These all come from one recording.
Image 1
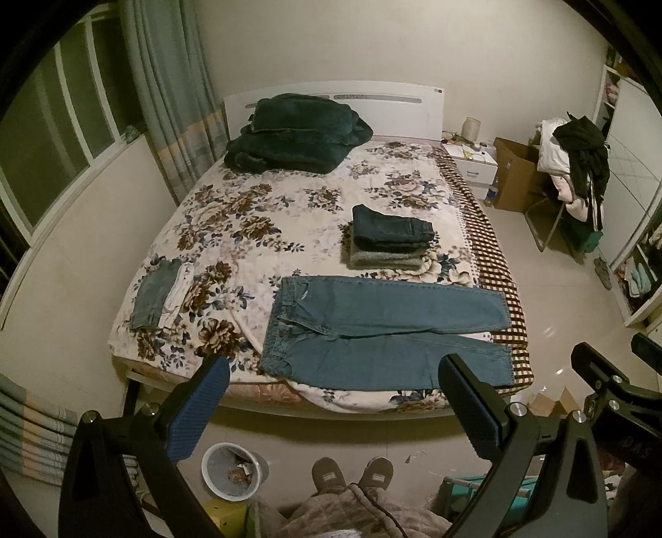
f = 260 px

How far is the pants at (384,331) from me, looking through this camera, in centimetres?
74.8 cm.
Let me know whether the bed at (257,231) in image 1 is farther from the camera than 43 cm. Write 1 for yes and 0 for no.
1
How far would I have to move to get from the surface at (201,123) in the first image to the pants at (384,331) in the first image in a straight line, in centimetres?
188.9 cm.
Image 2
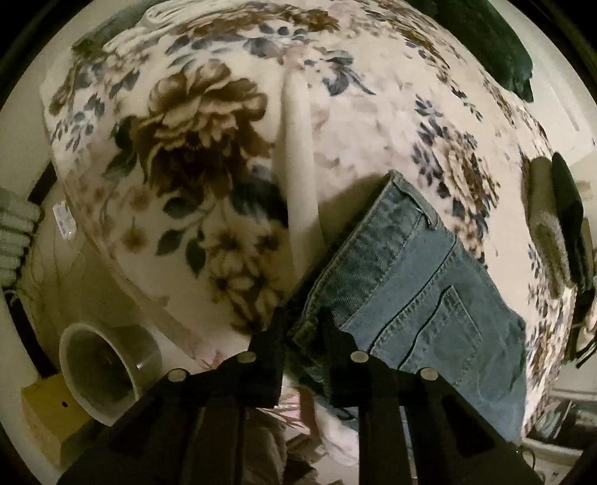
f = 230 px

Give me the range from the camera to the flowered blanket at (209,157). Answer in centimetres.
17.7 cm.
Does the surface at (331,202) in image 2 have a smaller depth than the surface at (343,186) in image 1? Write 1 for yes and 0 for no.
1
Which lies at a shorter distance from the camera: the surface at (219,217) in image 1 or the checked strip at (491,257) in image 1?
The checked strip at (491,257) in image 1.
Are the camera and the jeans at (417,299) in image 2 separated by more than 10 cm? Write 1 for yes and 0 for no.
1
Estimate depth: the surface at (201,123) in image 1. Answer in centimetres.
145.2 cm.
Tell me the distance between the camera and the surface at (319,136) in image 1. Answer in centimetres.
137.2 cm.
